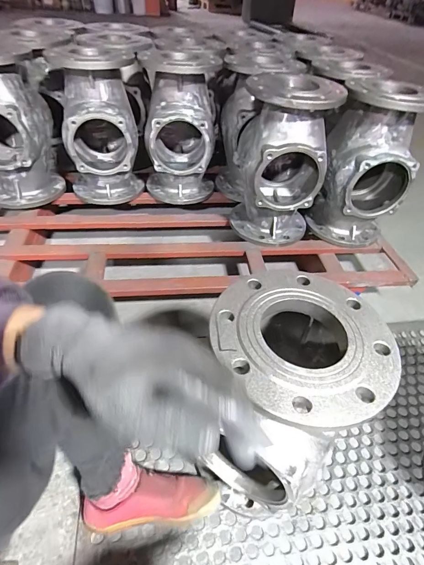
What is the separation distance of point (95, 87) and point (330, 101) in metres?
0.597

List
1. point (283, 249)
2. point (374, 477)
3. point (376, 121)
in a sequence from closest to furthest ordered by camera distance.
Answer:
point (374, 477), point (376, 121), point (283, 249)

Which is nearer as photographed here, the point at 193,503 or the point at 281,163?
the point at 193,503

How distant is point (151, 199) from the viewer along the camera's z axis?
3.626 ft

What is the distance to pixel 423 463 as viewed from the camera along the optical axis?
640mm

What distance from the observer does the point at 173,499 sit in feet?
1.684

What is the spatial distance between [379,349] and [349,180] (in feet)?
1.761

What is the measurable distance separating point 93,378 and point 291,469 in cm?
29.0

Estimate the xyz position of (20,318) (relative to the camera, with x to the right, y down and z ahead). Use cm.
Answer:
(-13.8, 2.6, 24.5)

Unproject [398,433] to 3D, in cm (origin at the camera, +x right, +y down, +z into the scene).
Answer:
(38.0, 30.8, 69.5)

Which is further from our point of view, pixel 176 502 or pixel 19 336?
pixel 176 502

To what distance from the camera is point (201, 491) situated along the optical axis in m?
0.530

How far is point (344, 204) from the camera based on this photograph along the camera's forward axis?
84.8 cm

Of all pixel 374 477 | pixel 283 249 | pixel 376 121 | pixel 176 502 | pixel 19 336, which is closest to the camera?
pixel 19 336

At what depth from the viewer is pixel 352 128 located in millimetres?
801

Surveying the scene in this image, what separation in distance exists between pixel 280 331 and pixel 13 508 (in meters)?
0.399

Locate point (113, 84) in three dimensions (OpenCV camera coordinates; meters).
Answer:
(-0.260, -0.524, 0.899)

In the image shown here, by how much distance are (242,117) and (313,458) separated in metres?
0.820

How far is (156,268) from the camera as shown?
1.042m

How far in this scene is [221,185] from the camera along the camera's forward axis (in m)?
1.140

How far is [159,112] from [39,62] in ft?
1.400

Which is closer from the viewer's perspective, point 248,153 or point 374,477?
point 374,477

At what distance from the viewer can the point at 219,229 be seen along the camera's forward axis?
115.6 centimetres
